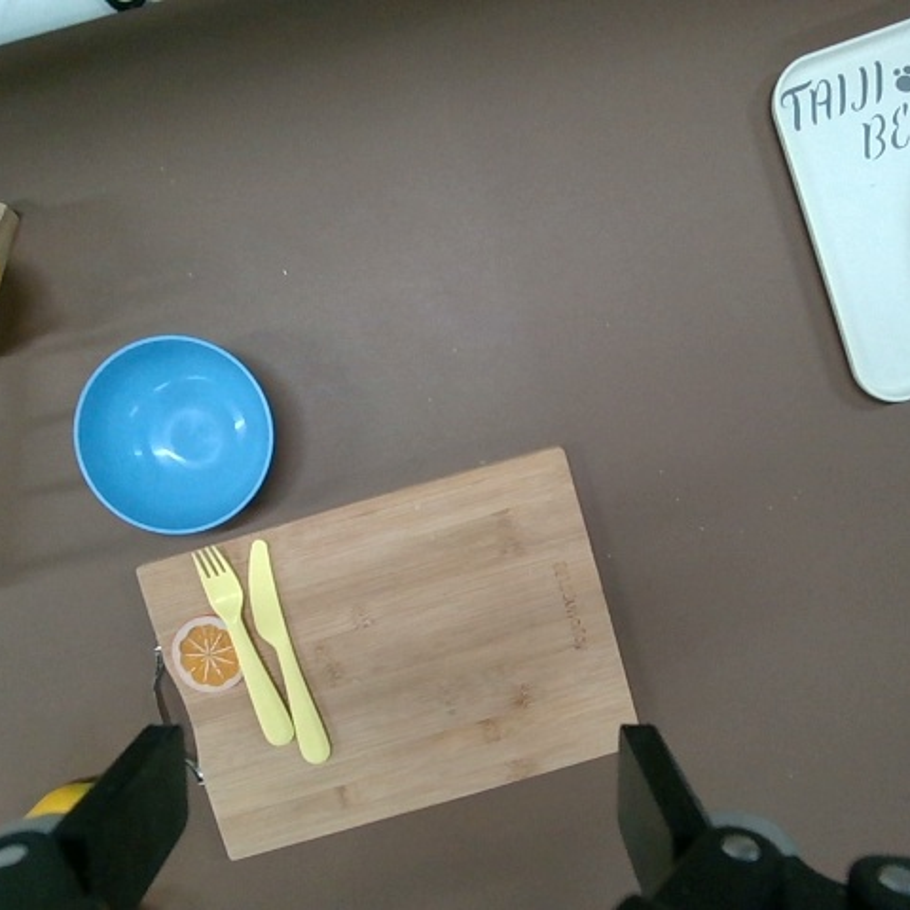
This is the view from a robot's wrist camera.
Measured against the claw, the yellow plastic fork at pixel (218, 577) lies left.
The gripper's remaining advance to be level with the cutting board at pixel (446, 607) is 0.378 metres.
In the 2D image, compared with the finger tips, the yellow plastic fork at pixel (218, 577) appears higher.
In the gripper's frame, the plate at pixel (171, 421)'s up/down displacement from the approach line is 0.060 metres up.
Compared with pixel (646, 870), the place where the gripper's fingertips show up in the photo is higher.
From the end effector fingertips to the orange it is 0.424 metres.
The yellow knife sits 0.400 metres from the gripper's fingertips.
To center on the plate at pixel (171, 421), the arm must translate left.
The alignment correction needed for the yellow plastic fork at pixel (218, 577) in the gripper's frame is 0.160 metres left and 0.054 metres down.
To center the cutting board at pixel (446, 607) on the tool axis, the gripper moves 0.007 metres right and 0.079 metres down.
